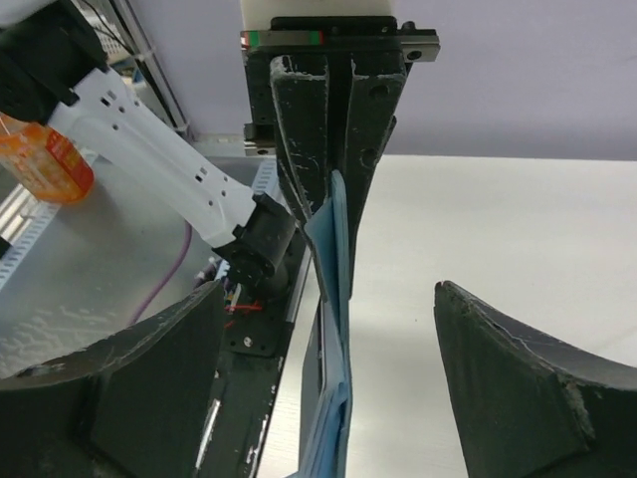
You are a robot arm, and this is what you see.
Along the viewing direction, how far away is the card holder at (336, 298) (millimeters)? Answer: 162 millimeters
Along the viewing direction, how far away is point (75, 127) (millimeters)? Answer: 373 millimeters
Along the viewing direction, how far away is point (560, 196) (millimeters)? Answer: 601 millimeters
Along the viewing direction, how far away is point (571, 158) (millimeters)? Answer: 687 millimeters
